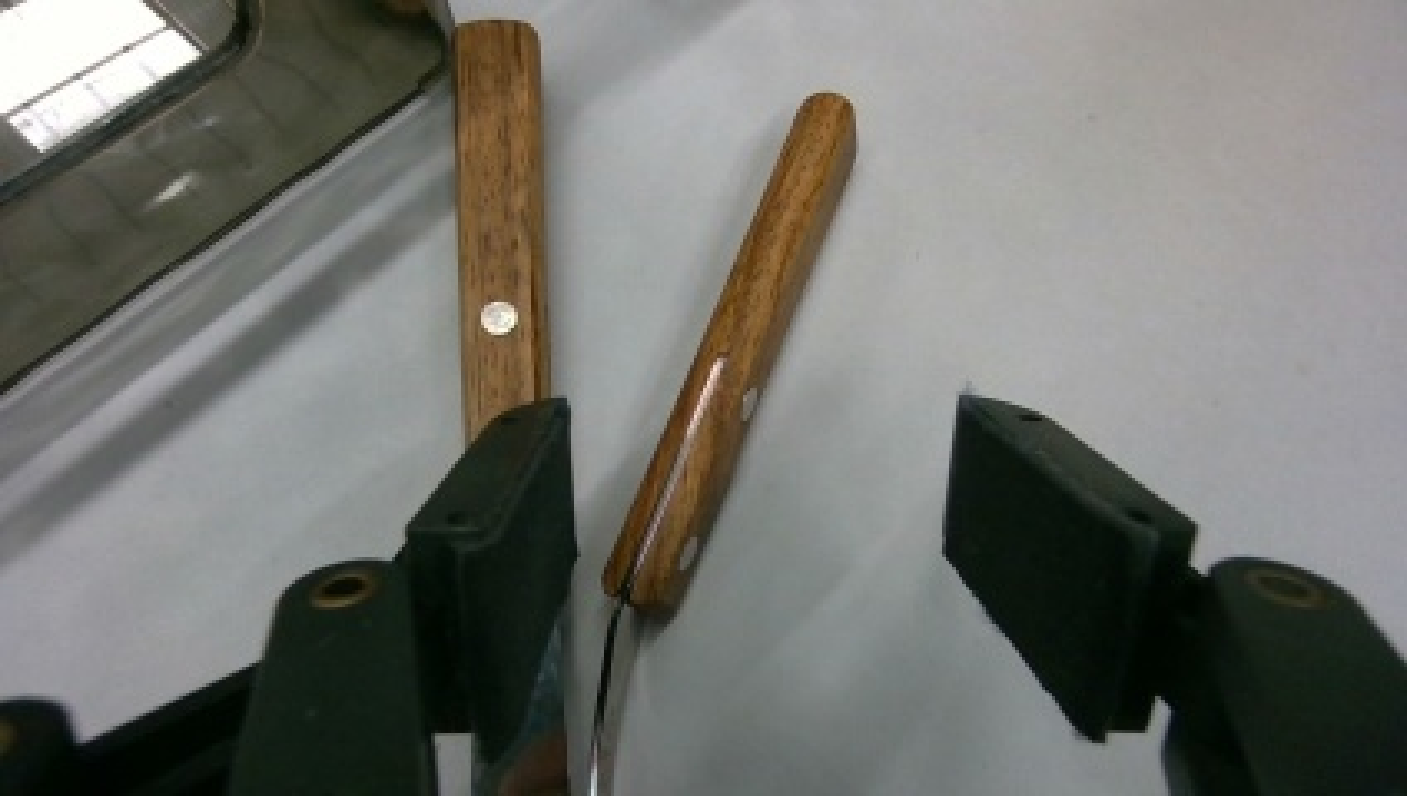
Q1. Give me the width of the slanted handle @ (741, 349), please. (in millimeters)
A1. About 13 mm

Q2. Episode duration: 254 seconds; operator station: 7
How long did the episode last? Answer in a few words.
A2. 254 seconds

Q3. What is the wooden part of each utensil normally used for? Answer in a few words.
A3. Holding the utensil

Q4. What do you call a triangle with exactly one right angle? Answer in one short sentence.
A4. It is called a right triangle.

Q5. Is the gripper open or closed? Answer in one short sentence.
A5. The gripper is open.

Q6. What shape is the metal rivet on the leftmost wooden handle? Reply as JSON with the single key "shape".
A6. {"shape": "round"}

